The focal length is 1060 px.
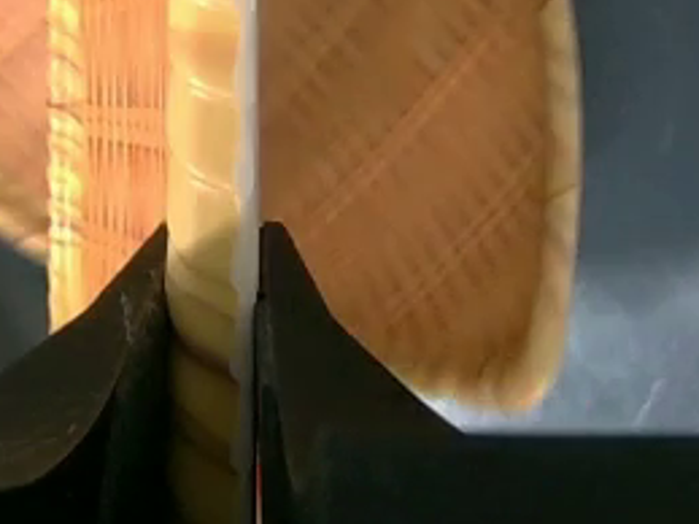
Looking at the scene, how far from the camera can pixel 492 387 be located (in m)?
0.253

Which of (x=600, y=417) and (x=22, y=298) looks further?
(x=22, y=298)

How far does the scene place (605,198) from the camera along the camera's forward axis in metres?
0.298

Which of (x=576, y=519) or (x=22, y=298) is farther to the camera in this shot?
(x=22, y=298)

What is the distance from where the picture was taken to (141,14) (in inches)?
8.98

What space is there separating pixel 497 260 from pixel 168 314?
0.153 metres

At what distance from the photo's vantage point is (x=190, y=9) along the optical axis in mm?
106

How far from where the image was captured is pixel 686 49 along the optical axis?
28.2cm

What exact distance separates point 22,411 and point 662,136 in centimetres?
23.7

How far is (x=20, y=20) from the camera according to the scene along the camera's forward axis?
0.308 meters

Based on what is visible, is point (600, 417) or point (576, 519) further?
point (600, 417)

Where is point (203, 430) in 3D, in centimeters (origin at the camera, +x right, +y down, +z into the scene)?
(-1.5, 1.7, 11.0)

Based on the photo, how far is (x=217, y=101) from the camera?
0.107 metres

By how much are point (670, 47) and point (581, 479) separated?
0.879ft

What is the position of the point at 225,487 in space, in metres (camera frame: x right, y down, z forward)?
(-0.013, 0.022, 0.110)

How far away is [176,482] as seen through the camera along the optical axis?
0.366ft

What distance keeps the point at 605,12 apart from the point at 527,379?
10.6 centimetres
